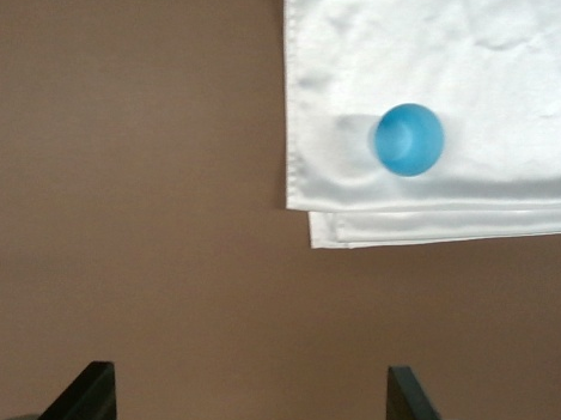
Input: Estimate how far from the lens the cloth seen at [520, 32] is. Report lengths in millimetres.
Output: 543 millimetres
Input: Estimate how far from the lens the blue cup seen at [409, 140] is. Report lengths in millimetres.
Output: 472 millimetres
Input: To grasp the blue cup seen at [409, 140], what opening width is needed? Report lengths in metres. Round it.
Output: 0.07 metres
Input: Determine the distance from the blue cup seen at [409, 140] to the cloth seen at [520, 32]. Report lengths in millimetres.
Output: 218 millimetres
